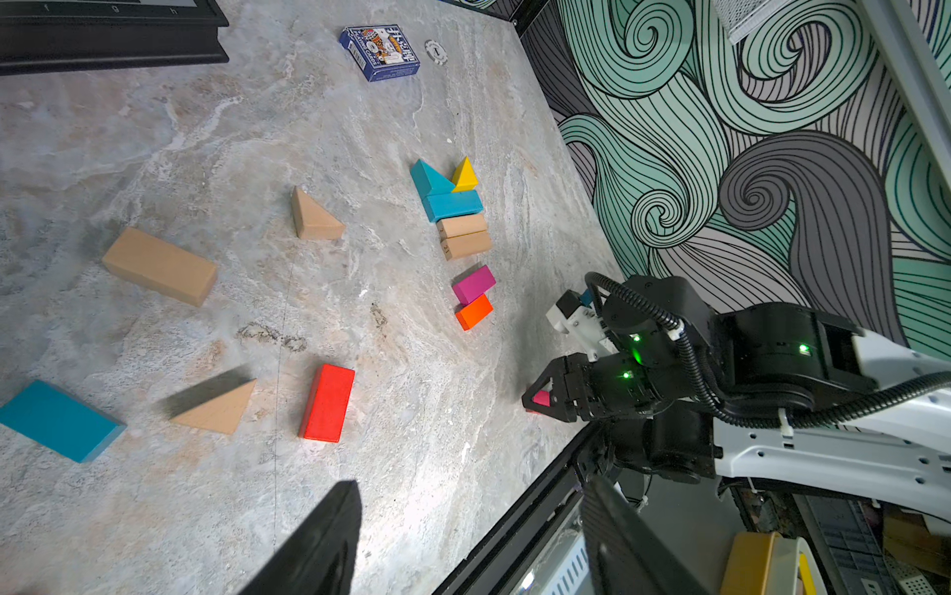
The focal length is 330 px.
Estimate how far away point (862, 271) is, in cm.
50.4
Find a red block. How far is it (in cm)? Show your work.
Pixel: (322, 426)
Endpoints: (308, 399), (345, 408)
Size in the image = √((345 − 308)² + (408 − 399)²) = 38 px
Actual size ≈ 3.1 cm
Depth = focal length × actual size / size in the image = 330 × 3.1 / 38 = 26.9 cm
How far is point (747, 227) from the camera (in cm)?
58.1
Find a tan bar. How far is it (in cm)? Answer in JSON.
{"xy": [140, 259], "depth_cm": 24.1}
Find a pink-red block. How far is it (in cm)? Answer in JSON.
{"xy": [477, 283], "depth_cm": 43.4}
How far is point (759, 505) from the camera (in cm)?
69.8
